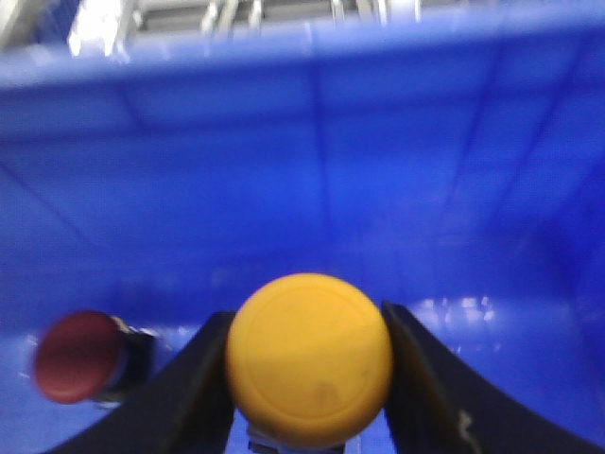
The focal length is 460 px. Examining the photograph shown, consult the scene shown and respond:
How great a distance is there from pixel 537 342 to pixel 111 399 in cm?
22.2

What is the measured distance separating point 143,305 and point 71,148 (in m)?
0.12

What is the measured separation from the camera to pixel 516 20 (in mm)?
162

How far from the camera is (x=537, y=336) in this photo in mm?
259

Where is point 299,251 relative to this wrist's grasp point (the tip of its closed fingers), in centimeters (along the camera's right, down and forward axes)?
(-0.3, -1.0, 17.9)

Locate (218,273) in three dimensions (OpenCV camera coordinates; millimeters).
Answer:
(-51, 36, 294)

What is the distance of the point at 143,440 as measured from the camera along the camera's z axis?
65 mm

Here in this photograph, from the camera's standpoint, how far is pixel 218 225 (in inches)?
10.48

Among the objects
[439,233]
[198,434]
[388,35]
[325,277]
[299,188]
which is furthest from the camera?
[439,233]

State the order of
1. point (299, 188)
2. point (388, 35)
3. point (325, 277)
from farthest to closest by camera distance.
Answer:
point (299, 188) > point (388, 35) > point (325, 277)

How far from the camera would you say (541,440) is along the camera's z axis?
0.203 ft

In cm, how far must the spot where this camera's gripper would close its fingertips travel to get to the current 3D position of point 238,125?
10.8

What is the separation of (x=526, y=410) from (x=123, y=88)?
6.39 inches

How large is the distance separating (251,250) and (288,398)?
20.0 cm

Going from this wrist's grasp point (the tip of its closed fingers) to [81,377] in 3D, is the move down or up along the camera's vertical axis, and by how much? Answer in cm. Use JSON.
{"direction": "down", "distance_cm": 3.6}

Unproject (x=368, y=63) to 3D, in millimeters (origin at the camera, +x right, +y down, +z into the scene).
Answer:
(25, -56, 171)

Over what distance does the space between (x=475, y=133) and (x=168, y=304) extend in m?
0.20

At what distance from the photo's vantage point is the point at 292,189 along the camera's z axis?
238 mm

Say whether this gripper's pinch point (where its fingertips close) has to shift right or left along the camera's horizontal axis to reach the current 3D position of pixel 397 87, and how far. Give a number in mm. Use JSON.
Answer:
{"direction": "right", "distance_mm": 35}

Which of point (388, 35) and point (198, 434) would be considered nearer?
point (198, 434)

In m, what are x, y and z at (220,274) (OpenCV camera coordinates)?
(-0.050, 0.037, 0.293)

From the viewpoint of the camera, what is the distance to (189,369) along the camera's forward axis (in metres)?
0.09

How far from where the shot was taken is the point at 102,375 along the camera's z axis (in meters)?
0.20

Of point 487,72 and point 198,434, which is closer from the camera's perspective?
point 198,434

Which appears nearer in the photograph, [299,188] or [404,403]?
[404,403]

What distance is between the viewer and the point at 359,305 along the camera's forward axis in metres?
0.11

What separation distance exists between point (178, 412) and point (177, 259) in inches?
9.26
